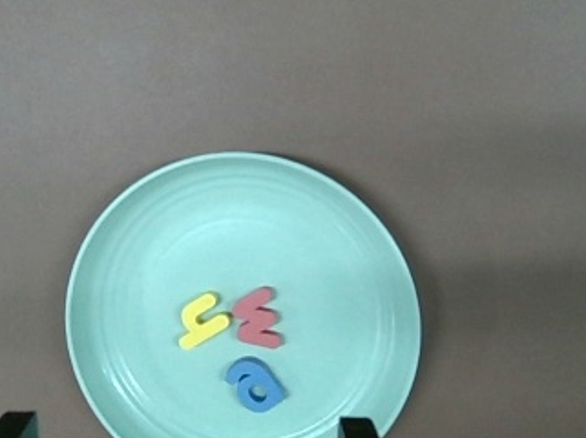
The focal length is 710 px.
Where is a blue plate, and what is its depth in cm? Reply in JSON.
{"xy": [232, 409], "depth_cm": 42.4}
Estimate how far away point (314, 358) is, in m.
0.413
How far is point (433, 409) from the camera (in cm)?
41.0
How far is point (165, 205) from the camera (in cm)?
40.9
